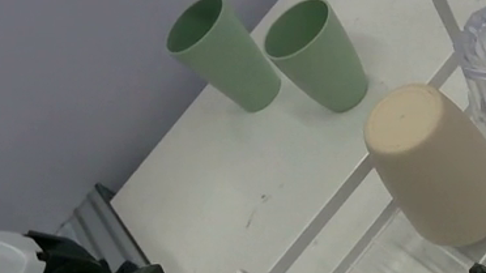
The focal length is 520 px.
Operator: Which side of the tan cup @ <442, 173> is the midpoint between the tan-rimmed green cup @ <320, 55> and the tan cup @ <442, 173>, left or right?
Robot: left
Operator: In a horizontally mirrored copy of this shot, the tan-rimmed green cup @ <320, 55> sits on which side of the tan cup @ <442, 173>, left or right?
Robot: right
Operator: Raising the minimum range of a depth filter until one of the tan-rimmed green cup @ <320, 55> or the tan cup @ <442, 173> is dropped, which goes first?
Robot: the tan cup
